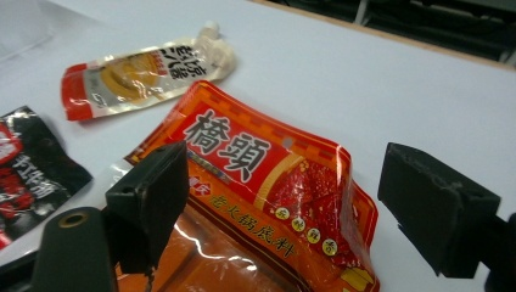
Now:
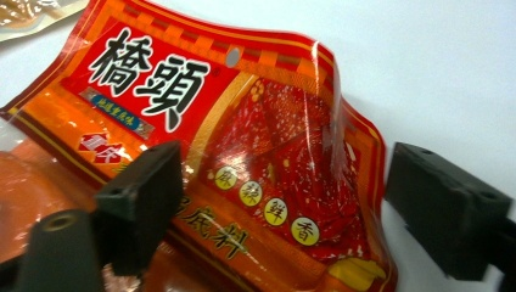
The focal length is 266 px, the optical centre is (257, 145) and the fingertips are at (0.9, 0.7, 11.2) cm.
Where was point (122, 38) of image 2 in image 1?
[208, 115]
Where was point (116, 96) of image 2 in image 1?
[204, 154]
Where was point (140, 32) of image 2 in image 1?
[221, 113]
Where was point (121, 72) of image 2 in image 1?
[207, 138]
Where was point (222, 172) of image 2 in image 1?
[279, 210]
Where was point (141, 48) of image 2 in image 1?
[222, 124]
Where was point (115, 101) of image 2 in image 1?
[203, 157]
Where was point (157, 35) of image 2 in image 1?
[233, 118]
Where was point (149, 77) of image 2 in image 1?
[228, 145]
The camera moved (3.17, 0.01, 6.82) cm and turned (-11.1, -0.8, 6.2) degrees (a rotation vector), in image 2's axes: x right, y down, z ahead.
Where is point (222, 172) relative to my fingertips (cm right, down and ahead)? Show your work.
Match in image 1: (279, 210)
Lens distortion: small
Without the rotation = (279, 210) rotated by (11.1, 0.8, -6.2) degrees = (286, 155)
Shift in x = 286 - 222 = 64 px
Pixels from centre = 286 - 257 = 29 px
Depth = (focal length * move right - pixels from centre * move ahead) / shift = (266 * 3.17 - 29 * 6.82) / 64 = (843.22 - 197.78) / 64 = 645.44 / 64 = 10.1 cm
Right of the camera = (x - centre x) * depth / focal length = (222 - 257) * 10.1 / 266 = -1.3 cm
Down from the camera = (y - centre y) * depth / focal length = (172 - 145) * 10.1 / 266 = 1.0 cm
From the fingertips = (right, down, depth) - fingertips = (-1.3, 1.0, 10.1) - (0.9, 0.7, 11.2) = (-2.2, 0.3, -1.1) cm
Between the fingers? maybe
